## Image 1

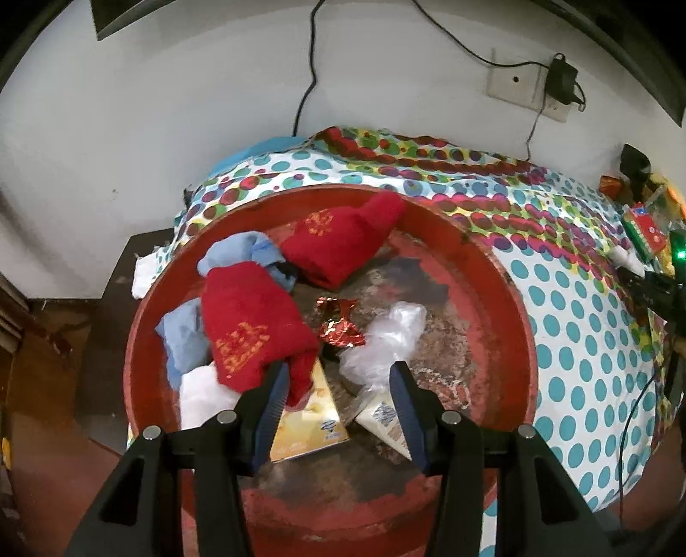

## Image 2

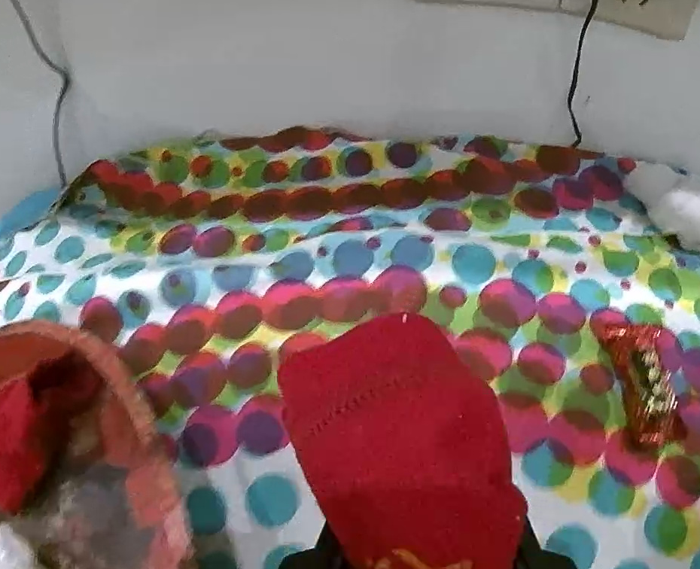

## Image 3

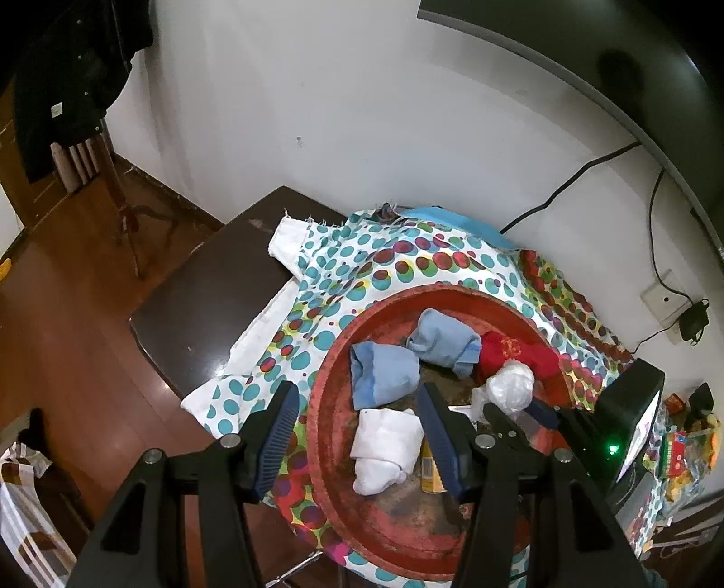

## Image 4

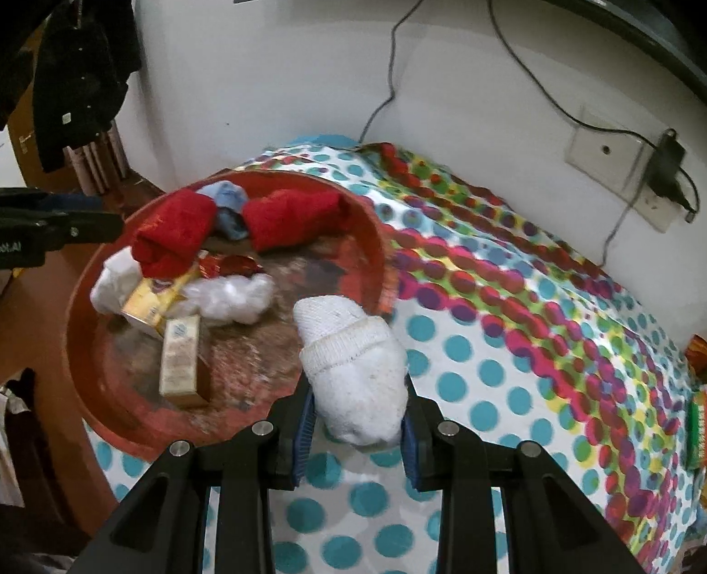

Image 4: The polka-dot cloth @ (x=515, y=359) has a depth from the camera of 8 inches.
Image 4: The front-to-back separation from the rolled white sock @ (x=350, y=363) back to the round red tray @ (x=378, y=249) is 6 inches.
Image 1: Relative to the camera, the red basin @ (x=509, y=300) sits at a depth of 7 inches.
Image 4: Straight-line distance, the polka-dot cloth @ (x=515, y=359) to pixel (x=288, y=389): 7 inches.
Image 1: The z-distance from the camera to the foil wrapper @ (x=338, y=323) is 7 inches.
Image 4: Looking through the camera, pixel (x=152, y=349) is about 8 inches away.
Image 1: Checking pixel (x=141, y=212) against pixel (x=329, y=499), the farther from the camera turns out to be pixel (x=141, y=212).
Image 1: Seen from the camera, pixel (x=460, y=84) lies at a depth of 10 inches.
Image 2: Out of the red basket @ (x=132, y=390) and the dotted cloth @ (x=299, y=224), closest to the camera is the red basket.
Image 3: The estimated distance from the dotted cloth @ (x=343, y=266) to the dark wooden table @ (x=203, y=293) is 11 inches.
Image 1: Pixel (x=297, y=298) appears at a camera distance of 9 inches.
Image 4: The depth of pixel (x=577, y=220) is 11 inches.
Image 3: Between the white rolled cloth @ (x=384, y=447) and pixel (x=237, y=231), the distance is 21 inches.
